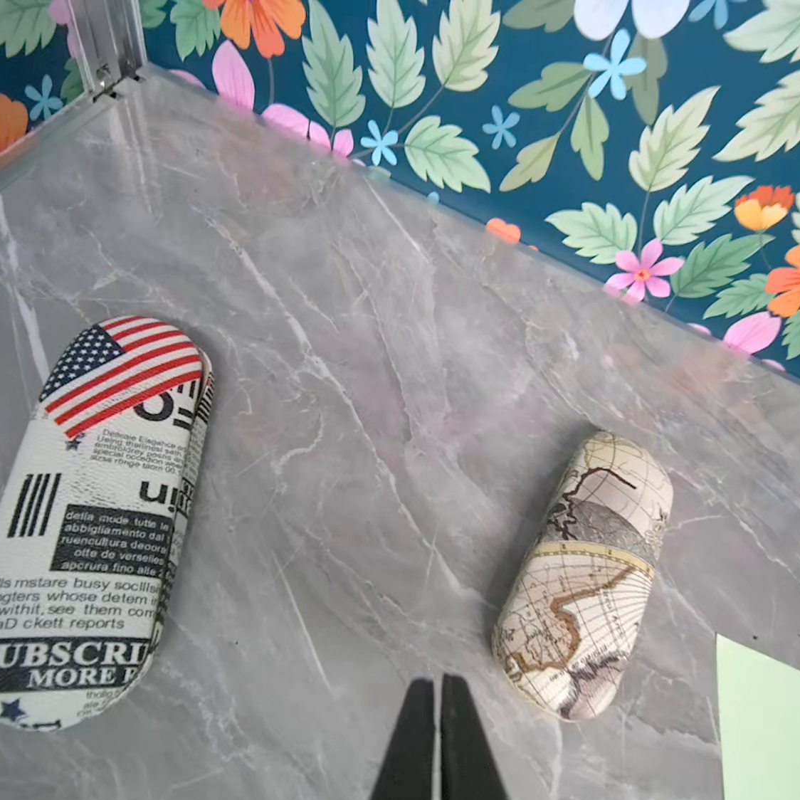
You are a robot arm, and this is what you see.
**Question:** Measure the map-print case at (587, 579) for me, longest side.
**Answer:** 0.15 metres

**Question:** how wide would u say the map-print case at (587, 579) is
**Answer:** 0.06 metres

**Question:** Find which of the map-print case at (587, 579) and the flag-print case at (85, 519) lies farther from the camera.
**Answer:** the map-print case

